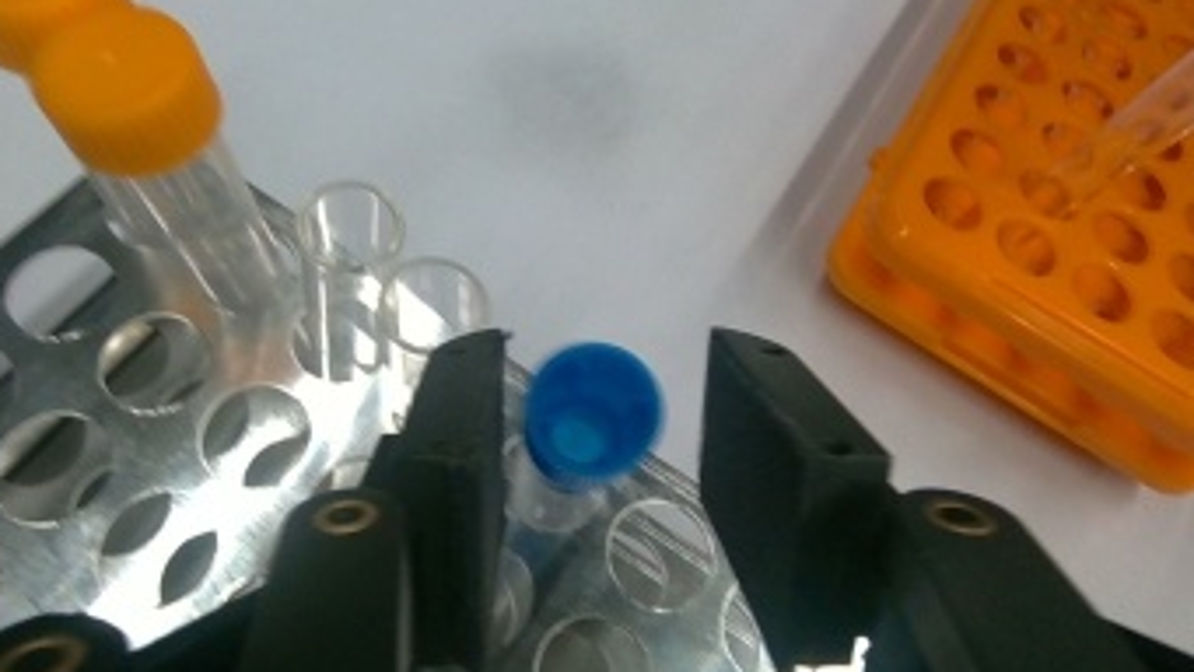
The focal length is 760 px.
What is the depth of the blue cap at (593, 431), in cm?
9.2
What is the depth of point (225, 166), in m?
0.112
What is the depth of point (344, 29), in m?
0.269
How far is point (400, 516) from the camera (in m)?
0.071
